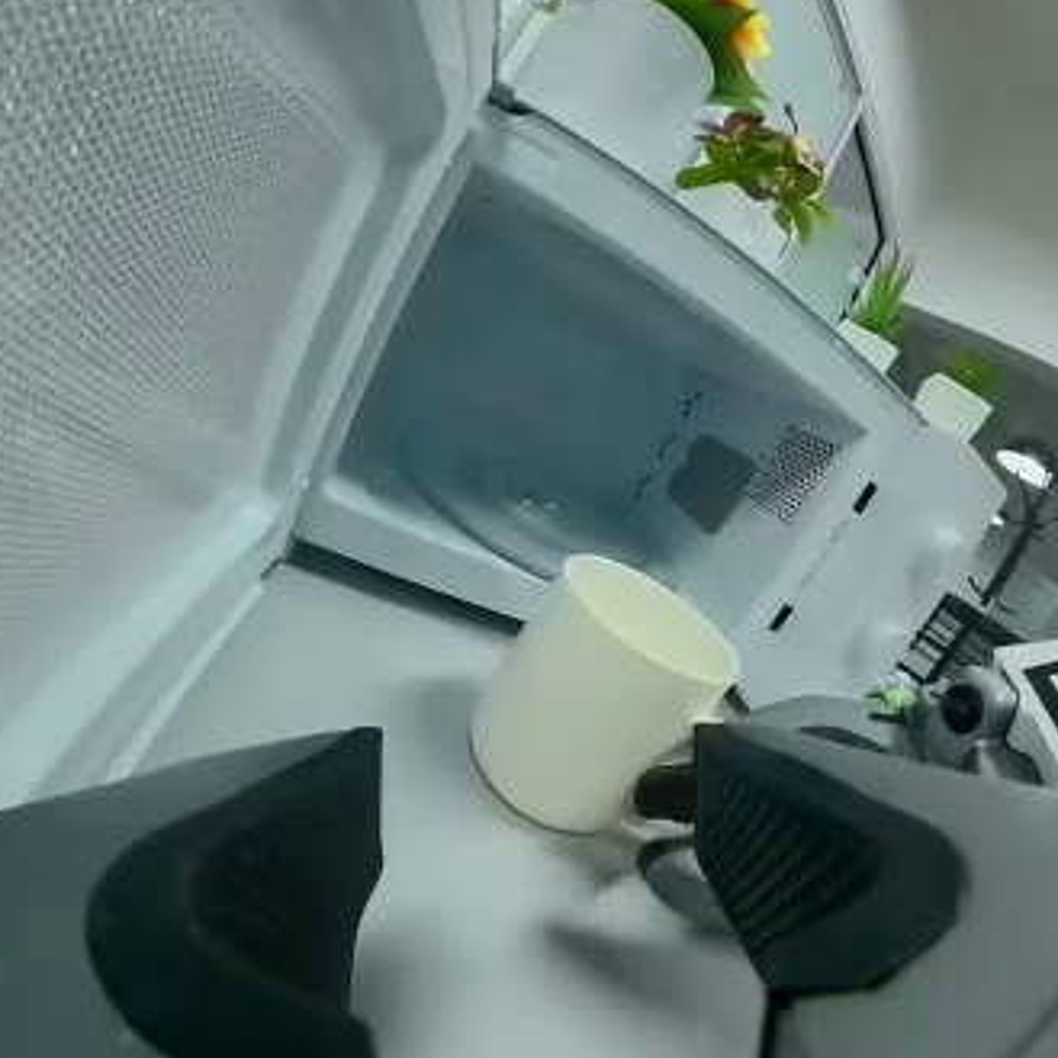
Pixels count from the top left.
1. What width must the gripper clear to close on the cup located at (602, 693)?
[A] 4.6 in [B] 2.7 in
[B]
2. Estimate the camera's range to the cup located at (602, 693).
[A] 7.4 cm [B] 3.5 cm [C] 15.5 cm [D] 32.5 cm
[C]
